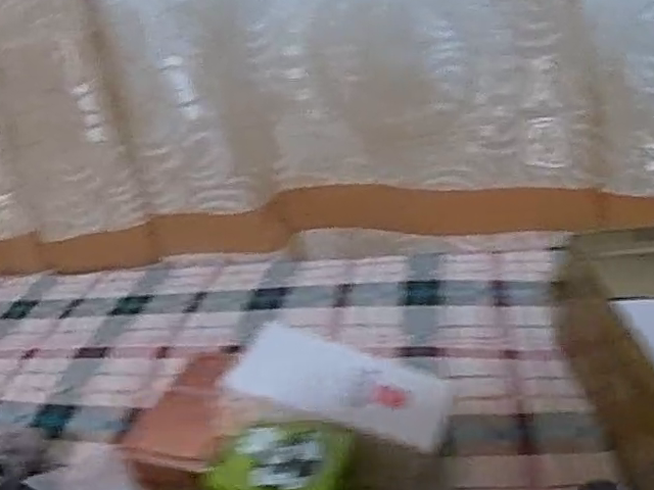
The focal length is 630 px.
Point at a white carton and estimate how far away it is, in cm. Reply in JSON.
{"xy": [338, 386], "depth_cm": 22.0}
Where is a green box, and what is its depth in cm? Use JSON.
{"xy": [280, 480], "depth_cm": 18.7}
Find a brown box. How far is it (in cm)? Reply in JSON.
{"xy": [183, 422], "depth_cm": 23.8}
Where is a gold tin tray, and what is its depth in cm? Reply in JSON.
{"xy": [648, 386], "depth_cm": 17.9}
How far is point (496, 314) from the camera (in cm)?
30.7
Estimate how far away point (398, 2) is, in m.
0.311
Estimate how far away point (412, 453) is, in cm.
20.0
